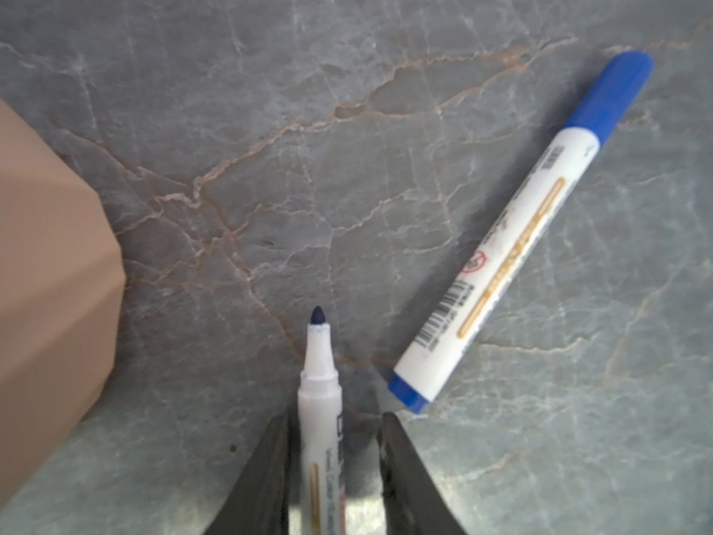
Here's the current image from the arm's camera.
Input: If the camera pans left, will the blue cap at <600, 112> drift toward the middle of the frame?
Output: no
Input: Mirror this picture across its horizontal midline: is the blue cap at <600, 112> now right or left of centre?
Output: right
